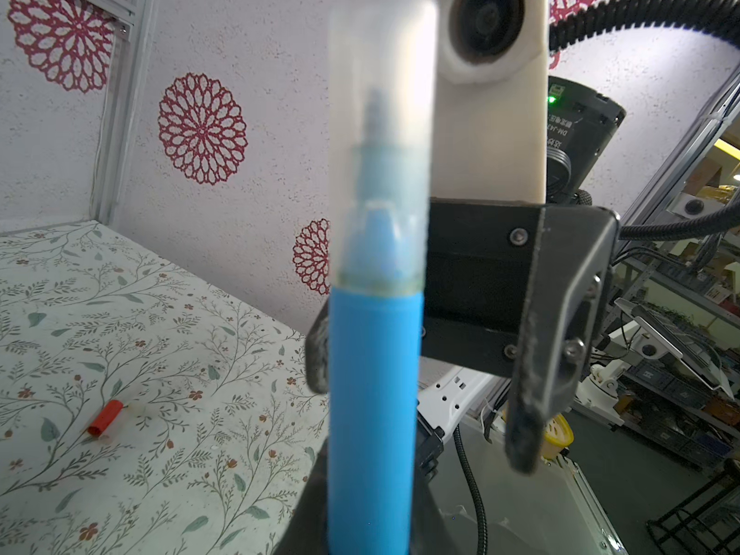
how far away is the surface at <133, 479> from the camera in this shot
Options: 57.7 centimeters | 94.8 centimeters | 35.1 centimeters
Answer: 35.1 centimeters
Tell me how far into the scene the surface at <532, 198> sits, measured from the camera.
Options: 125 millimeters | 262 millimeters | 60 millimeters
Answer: 125 millimeters
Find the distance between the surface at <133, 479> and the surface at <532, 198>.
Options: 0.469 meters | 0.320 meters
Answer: 0.469 meters
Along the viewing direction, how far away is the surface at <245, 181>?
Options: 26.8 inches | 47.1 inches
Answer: 26.8 inches
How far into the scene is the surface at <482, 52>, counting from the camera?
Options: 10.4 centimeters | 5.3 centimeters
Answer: 10.4 centimeters
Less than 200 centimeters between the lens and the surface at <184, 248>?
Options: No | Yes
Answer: Yes
